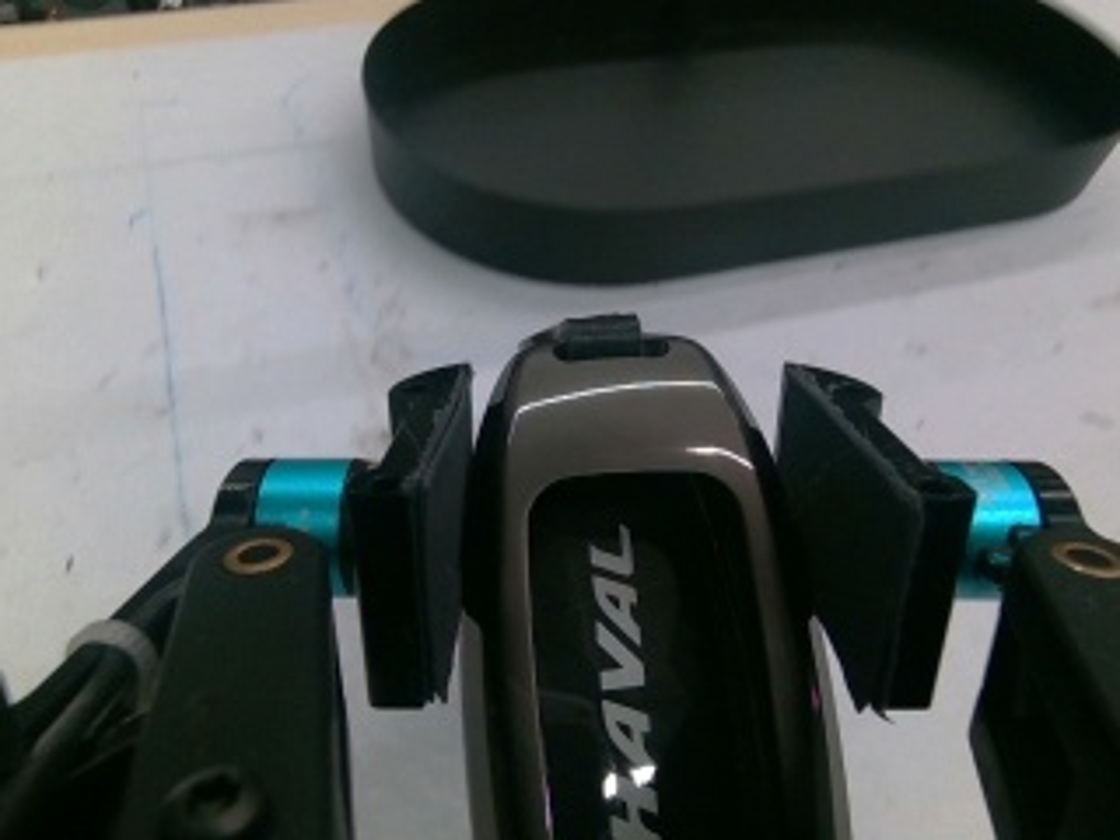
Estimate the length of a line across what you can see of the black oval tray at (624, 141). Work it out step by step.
Real size ≈ 25.2 cm
Edges: (372, 141), (1114, 141)
Size in the image = 1114 - 372 = 742 px
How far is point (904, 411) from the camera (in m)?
0.22
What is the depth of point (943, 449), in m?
0.21
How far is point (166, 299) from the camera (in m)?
0.22
